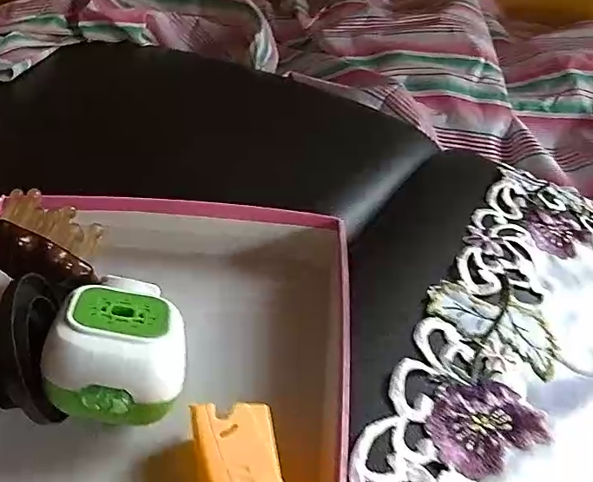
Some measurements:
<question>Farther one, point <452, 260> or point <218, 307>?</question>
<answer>point <452, 260></answer>
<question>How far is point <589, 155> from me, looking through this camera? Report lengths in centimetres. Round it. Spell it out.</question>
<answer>fifty-five centimetres</answer>
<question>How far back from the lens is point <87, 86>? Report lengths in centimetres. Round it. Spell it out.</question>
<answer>forty-seven centimetres</answer>
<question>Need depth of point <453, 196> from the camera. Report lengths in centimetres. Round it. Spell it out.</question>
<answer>thirty-seven centimetres</answer>
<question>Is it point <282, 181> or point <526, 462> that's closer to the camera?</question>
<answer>point <526, 462></answer>
